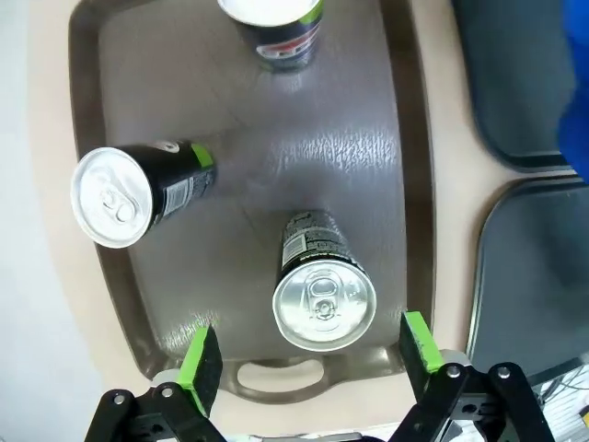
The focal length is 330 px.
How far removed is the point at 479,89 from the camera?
0.785ft

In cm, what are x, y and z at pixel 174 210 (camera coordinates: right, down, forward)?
(-6.9, -0.9, 18.5)

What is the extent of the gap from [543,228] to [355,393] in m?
0.260

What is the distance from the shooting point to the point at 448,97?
0.802 ft

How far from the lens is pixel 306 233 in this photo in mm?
206

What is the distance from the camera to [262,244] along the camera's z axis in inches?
11.01

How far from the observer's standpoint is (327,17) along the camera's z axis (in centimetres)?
23.0

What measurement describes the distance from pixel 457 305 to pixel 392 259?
90 mm

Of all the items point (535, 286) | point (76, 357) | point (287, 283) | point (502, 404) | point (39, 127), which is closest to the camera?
point (502, 404)

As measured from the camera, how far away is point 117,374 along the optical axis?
0.333 meters

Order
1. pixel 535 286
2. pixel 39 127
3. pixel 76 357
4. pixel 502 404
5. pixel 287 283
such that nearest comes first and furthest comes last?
1. pixel 502 404
2. pixel 287 283
3. pixel 39 127
4. pixel 535 286
5. pixel 76 357

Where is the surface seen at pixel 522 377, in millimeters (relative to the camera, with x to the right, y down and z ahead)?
(72, 48, 81)

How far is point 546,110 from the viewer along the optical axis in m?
0.239

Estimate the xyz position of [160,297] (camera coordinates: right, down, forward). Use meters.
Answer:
(-0.129, 0.070, 0.299)

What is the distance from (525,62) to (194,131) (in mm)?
305

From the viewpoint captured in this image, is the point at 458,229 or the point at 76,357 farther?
the point at 76,357

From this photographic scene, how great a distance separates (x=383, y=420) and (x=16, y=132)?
52.8 centimetres

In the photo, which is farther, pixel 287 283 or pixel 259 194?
pixel 259 194

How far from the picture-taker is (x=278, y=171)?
26.3 centimetres

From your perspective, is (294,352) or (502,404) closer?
(502,404)

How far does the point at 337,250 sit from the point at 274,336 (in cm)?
16.5

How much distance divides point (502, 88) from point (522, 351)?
28.9cm

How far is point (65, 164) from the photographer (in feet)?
0.882
